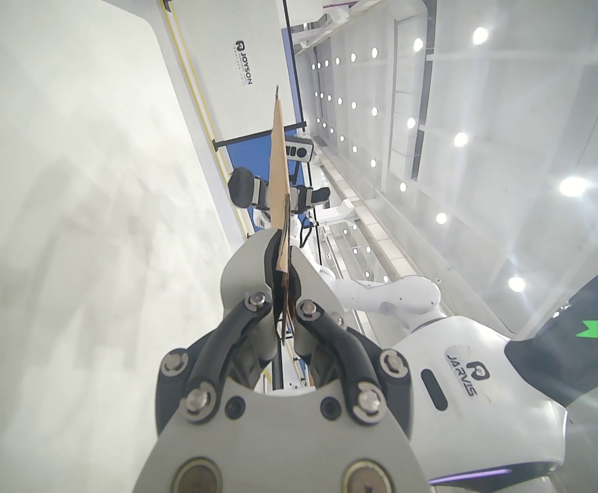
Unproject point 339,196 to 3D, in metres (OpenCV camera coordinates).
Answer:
(1.650, -1.677, 6.885)

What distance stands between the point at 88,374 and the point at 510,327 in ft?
16.317

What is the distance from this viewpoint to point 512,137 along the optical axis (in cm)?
273.4

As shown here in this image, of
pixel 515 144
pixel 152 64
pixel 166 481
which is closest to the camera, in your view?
pixel 166 481

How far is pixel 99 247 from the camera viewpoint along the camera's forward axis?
22.4cm

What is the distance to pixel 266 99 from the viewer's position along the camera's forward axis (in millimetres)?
2451

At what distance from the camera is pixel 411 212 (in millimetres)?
5015

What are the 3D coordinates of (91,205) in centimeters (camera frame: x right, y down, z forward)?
(-20.0, -4.6, 22.1)

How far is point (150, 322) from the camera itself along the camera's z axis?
28.4cm

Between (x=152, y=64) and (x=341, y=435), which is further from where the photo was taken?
(x=152, y=64)

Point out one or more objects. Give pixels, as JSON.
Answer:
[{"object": "carton", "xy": [280, 186]}]

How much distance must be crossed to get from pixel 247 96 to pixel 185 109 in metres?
0.727

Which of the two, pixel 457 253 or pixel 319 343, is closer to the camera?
pixel 319 343

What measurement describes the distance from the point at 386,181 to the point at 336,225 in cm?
189.7

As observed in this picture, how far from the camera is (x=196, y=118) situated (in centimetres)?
236.5

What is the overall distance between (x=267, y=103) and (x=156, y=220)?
8.783 ft

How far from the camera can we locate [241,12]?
197.7 centimetres

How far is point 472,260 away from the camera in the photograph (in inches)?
149.34
